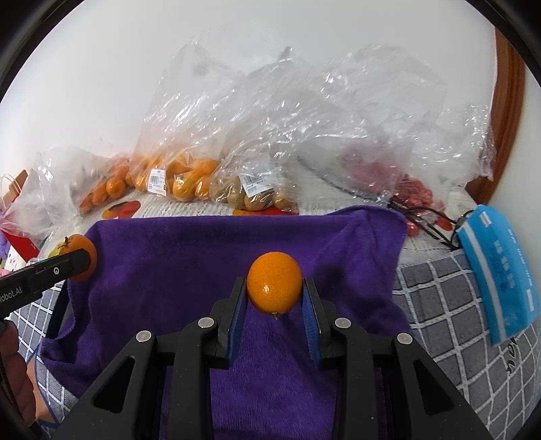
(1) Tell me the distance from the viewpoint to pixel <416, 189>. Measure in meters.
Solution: It's 0.229 meters away.
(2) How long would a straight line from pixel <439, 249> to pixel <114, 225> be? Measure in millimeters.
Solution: The distance is about 398 millimeters.
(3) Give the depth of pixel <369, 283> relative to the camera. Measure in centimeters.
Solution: Maybe 14.6 centimeters.
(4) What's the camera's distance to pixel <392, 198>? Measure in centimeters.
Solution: Roughly 21.8 centimeters.
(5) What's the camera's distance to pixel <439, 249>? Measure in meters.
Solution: Looks like 0.192 meters.
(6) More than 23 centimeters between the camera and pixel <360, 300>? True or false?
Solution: false
